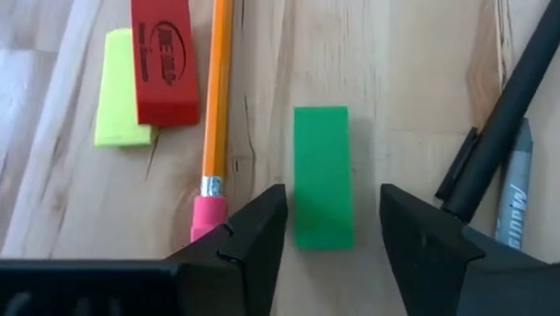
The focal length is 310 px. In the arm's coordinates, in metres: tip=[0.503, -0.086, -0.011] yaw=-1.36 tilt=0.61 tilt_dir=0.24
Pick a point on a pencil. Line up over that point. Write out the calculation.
Pencil: at (217, 85)
Where the gripper would land: (337, 200)
Error right in the image ≈ -0.042 m
Error up in the image ≈ 0.038 m
Image right, in the arm's axes = (cos(yaw), sin(yaw)) = (cos(-1.36), sin(-1.36)) = (0.209, -0.978)
Image up, in the arm's axes = (-sin(yaw), cos(yaw)) = (0.978, 0.209)
Move = error right × image right + error up × image up = -0.042 × (0.209, -0.978) + 0.038 × (0.978, 0.209) = (0.028, 0.049) m
Target = tip + move = (0.503, -0.086) + (0.028, 0.049) = (0.531, -0.037) m
Distance to move = √(0.028² + 0.049²) = 0.056 m
Lined up already (within 0.02 m)? 0.056 ≥ 0.02, so no
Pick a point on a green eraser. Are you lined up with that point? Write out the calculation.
Green eraser: at (321, 176)
Where the gripper would land: (337, 200)
Error right in the image ≈ -0.006 m
Error up in the image ≈ 0.006 m
Image right, in the arm's axes = (cos(yaw), sin(yaw)) = (cos(-1.36), sin(-1.36)) = (0.209, -0.978)
Image up, in the arm's axes = (-sin(yaw), cos(yaw)) = (0.978, 0.209)
Move = error right × image right + error up × image up = -0.006 × (0.209, -0.978) + 0.006 × (0.978, 0.209) = (0.005, 0.007) m
Target = tip + move = (0.503, -0.086) + (0.005, 0.007) = (0.508, -0.079) m
Distance to move = √(0.005² + 0.007²) = 0.009 m
Lined up (within 0.02 m)? 0.009 < 0.02, so yes
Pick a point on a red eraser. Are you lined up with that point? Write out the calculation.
Red eraser: at (163, 57)
Where the gripper would land: (337, 200)
Error right in the image ≈ -0.060 m
Error up in the image ≈ 0.046 m
Image right, in the arm's axes = (cos(yaw), sin(yaw)) = (cos(-1.36), sin(-1.36)) = (0.209, -0.978)
Image up, in the arm's axes = (-sin(yaw), cos(yaw)) = (0.978, 0.209)
Move = error right × image right + error up × image up = -0.060 × (0.209, -0.978) + 0.046 × (0.978, 0.209) = (0.032, 0.068) m
Target = tip + move = (0.503, -0.086) + (0.032, 0.068) = (0.535, -0.018) m
Distance to move = √(0.032² + 0.068²) = 0.075 m
Lined up (within 0.02 m)? 0.075 ≥ 0.02, so no
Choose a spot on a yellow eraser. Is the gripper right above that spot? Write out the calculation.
Yellow eraser: at (120, 90)
Where the gripper would land: (337, 200)
Error right in the image ≈ -0.078 m
Error up in the image ≈ 0.038 m
Image right, in the arm's axes = (cos(yaw), sin(yaw)) = (cos(-1.36), sin(-1.36)) = (0.209, -0.978)
Image up, in the arm's axes = (-sin(yaw), cos(yaw)) = (0.978, 0.209)
Move = error right × image right + error up × image up = -0.078 × (0.209, -0.978) + 0.038 × (0.978, 0.209) = (0.021, 0.084) m
Target = tip + move = (0.503, -0.086) + (0.021, 0.084) = (0.524, -0.002) m
Distance to move = √(0.021² + 0.084²) = 0.087 m
Lined up (within 0.02 m)? 0.087 ≥ 0.02, so no
